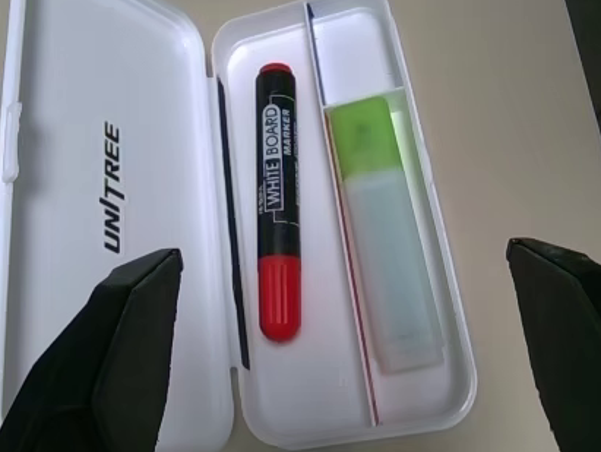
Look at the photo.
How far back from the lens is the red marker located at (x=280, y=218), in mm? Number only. 235
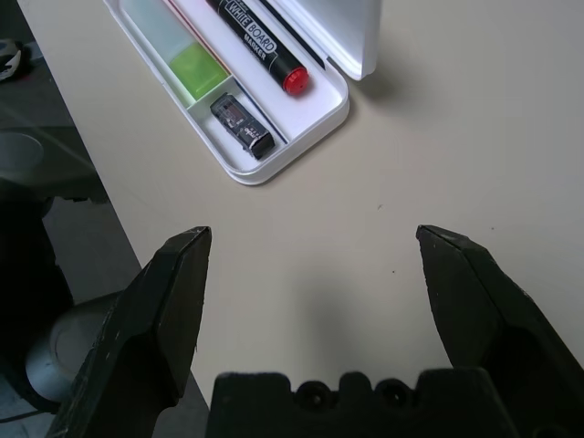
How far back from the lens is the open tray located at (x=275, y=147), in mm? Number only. 213
